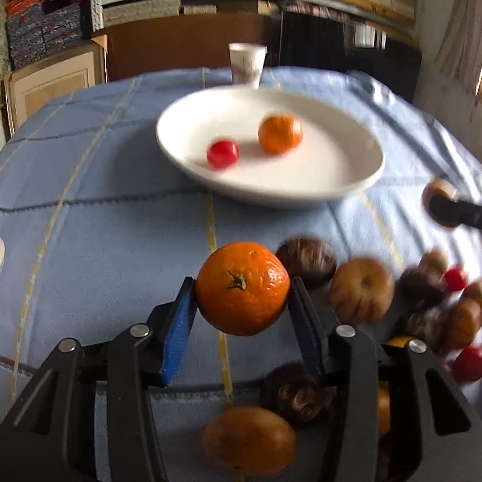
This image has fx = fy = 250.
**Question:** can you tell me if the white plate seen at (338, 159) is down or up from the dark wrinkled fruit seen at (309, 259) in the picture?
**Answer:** up

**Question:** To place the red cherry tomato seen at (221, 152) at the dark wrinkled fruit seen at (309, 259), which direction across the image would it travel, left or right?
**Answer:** right

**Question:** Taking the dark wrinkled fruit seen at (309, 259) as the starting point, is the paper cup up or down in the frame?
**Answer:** up

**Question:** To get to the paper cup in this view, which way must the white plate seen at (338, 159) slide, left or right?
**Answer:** left

